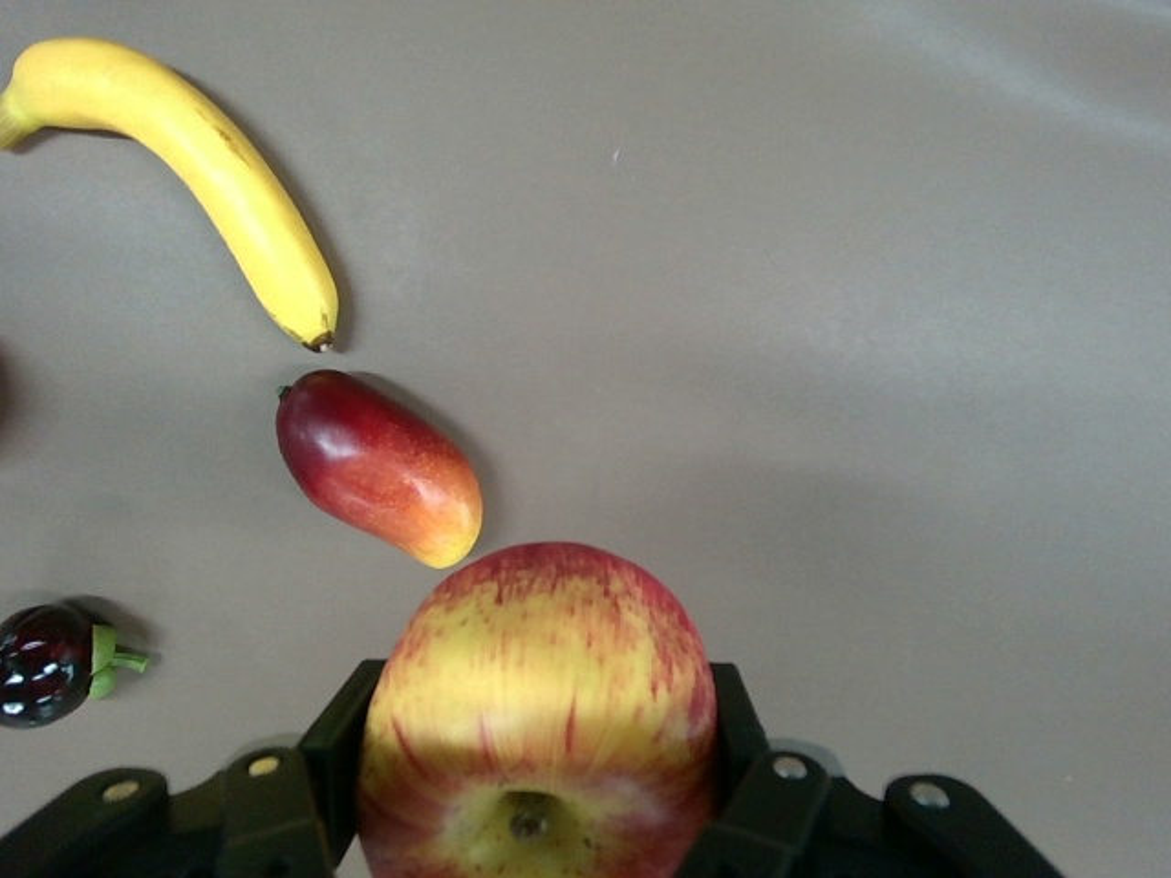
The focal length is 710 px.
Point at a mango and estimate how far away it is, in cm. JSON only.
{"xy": [379, 467], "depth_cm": 34.2}
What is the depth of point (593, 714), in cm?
11.5
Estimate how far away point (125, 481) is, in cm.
38.9
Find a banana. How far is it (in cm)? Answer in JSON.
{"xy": [207, 169], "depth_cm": 32.6}
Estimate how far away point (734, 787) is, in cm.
11.9
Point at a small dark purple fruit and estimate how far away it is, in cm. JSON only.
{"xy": [48, 663], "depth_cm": 35.9}
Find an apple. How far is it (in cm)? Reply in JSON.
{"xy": [537, 717], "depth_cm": 11.3}
